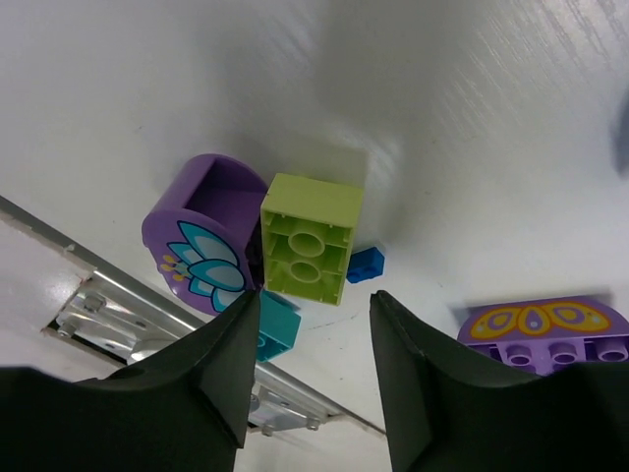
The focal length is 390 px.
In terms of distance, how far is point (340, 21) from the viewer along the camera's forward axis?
0.330ft

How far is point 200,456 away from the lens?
7.2cm

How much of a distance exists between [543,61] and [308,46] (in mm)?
62

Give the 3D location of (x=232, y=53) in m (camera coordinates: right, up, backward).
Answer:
(-0.026, 0.055, -0.113)

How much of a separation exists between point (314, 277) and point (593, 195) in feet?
0.321

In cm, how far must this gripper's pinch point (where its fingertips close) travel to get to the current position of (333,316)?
6.0

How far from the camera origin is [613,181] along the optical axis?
11.7cm

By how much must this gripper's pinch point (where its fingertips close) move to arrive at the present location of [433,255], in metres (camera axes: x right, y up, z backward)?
(0.048, 0.016, -0.008)

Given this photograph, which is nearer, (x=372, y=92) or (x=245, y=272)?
(x=372, y=92)

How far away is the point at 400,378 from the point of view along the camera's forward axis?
3.68 inches

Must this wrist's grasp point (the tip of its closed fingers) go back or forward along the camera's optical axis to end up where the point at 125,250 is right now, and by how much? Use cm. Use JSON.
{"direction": "forward", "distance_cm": 5.4}

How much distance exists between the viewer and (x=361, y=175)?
5.33 inches

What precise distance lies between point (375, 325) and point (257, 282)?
48mm

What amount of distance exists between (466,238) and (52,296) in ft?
0.817

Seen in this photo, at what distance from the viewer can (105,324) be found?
0.237 m

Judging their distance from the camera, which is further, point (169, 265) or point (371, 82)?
point (169, 265)

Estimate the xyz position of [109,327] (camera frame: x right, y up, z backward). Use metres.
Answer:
(-0.124, -0.051, -0.223)

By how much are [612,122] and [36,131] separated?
20.0cm

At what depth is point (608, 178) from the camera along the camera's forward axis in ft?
0.383

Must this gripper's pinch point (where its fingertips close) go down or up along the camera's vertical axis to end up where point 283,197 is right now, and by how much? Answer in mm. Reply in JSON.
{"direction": "up", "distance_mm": 36}

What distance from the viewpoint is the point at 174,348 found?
89 millimetres

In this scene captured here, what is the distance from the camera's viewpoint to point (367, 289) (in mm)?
183

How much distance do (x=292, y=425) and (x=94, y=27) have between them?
28.2cm

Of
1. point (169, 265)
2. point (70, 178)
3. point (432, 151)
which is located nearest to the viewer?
point (432, 151)

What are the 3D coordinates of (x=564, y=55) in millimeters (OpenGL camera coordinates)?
(61, 46, -96)

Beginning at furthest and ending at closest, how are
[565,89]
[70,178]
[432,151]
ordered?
[70,178]
[432,151]
[565,89]
